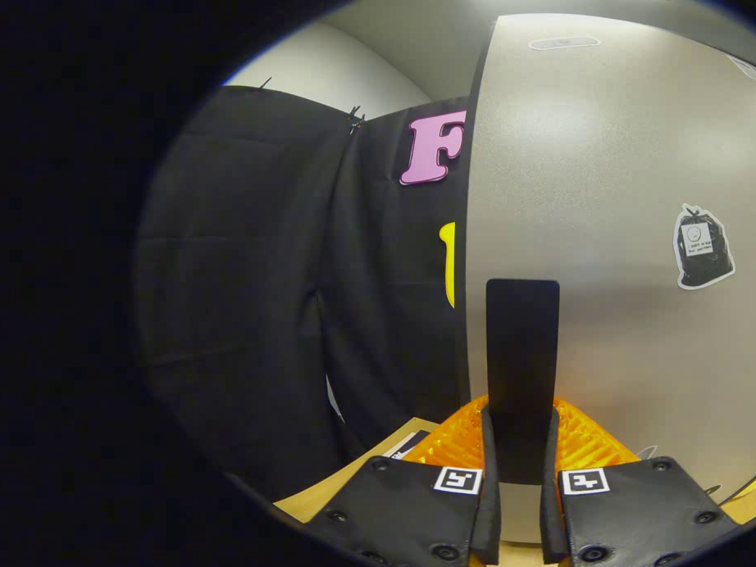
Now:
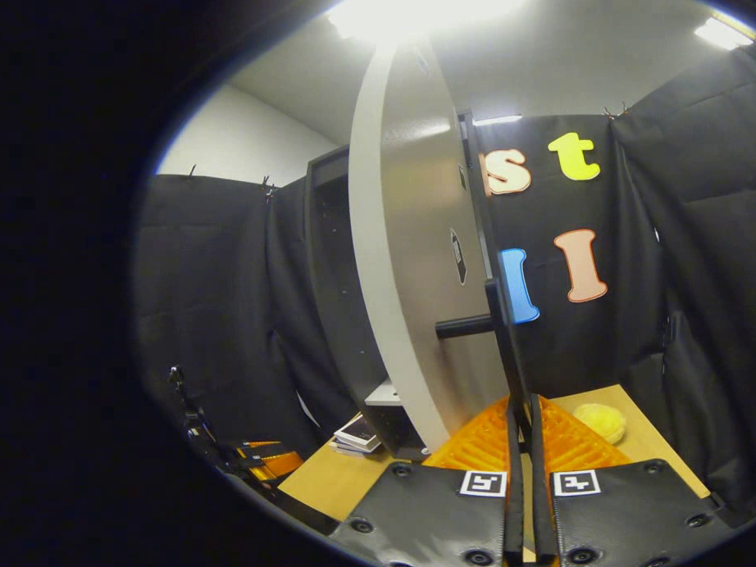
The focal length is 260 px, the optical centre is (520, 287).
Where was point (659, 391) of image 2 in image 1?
hidden
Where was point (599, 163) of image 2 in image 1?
hidden
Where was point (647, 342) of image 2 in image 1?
hidden
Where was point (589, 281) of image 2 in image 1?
hidden
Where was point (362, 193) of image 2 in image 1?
moved
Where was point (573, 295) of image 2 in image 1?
hidden
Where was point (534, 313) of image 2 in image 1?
hidden
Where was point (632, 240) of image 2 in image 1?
hidden
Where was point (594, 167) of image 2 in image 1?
hidden
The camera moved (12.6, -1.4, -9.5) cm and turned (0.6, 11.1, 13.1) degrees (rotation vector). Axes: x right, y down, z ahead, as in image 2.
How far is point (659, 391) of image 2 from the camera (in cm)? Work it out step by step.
In image 1: hidden, so can't triangulate
Estimated depth ≈ 91.0 cm
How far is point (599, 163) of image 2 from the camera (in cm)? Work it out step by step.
In image 1: hidden, so can't triangulate
Estimated depth ≈ 99.5 cm
